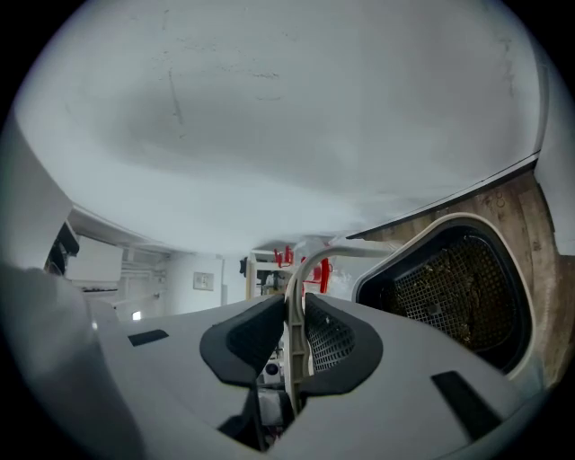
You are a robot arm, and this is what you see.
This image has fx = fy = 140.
Measured point to point, the surface at 194,283 and the surface at 225,278 are 67.7 centimeters apart.
The depth of the surface at 194,283 exceeds that of the surface at 243,129 by 210.4 centimeters.
Of the surface at 212,260 and the surface at 367,124, the camera is farther from the surface at 212,260.
Of the surface at 225,278 and the surface at 280,243, the camera is farther from the surface at 225,278.
From the lens, the surface at 260,117 is about 18.4 centimeters away.
The estimated distance from the surface at 260,117 to the surface at 212,260 is 294.7 centimeters.
In the real scene, the surface at 280,243 and the surface at 367,124 are separated by 106.4 centimeters, point to point.
